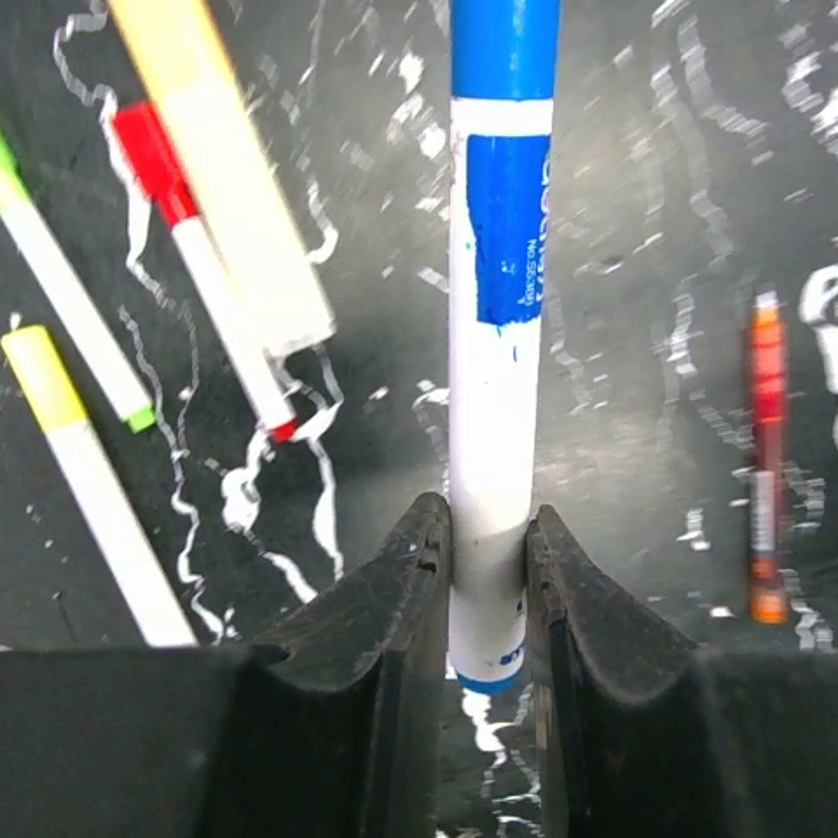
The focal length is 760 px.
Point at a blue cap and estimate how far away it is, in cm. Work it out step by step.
Position in the image: (521, 56)
Opposite edges: (451, 50), (556, 50)
Size in pixels = 556 - 451 = 105 px
Physical size: about 1.4 cm
Distance from the camera = focal length * physical size / size in pixels = 760 * 1.4 / 105 = 10.1 cm
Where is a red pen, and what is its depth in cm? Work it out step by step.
Position in the image: (135, 123)
Opposite edges: (128, 109), (291, 435)
Size in pixels = sqrt((291 - 128)^2 + (435 - 109)^2) = 364 px
Physical size: about 10.5 cm
Distance from the camera = focal length * physical size / size in pixels = 760 * 10.5 / 364 = 21.9 cm
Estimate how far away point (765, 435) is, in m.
0.269
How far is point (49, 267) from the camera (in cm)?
21.9
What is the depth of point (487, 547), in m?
0.133
